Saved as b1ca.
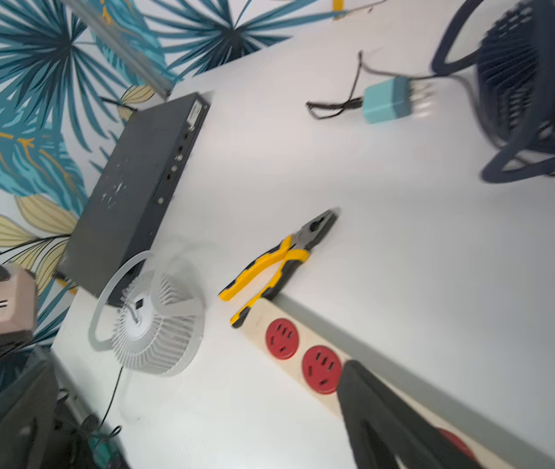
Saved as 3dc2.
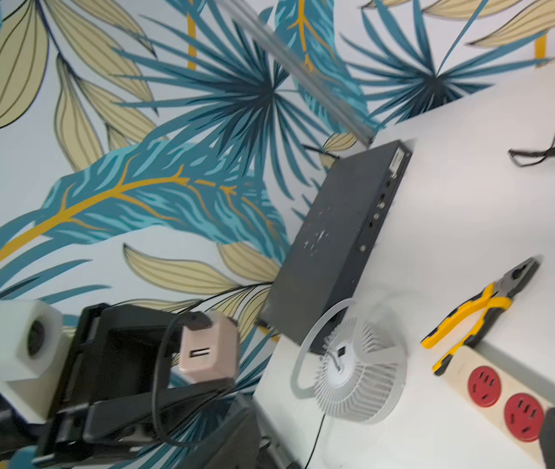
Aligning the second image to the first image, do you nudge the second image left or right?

Left.

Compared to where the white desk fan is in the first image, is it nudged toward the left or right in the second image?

Right.

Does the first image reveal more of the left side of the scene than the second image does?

No.

